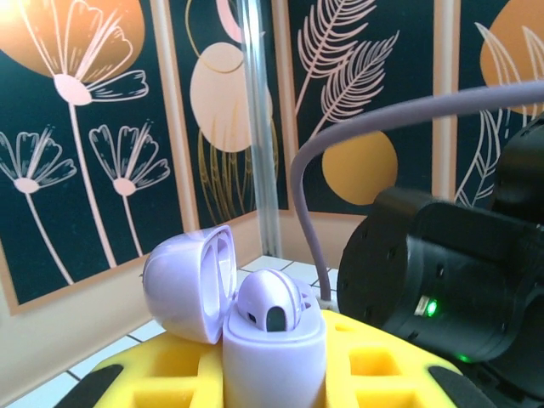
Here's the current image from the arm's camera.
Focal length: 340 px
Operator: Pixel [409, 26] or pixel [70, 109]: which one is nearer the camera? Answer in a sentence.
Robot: I'd say pixel [70, 109].
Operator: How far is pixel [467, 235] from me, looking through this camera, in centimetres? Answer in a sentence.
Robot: Pixel [467, 235] sits about 13.4 centimeters away.
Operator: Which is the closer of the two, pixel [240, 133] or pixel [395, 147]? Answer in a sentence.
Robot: It's pixel [395, 147].
